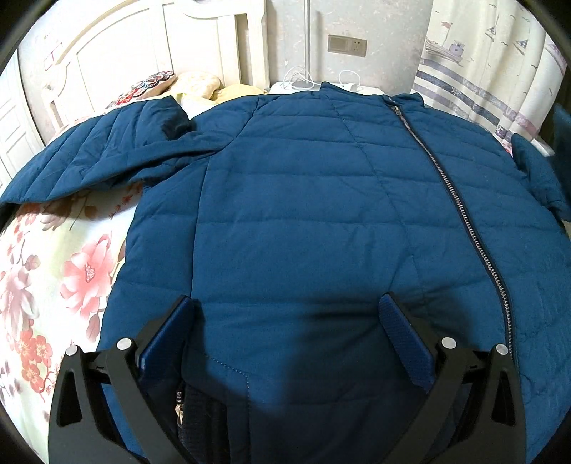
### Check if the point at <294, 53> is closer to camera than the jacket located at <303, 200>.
no

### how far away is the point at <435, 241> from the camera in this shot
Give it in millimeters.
about 122 millimeters

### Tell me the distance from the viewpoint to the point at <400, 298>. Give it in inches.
about 4.2 inches

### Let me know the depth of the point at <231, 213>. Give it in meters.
about 0.138 meters

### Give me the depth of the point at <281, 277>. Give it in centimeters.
about 11.2 centimeters

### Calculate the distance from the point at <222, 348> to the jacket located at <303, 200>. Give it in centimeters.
about 10.2 centimeters

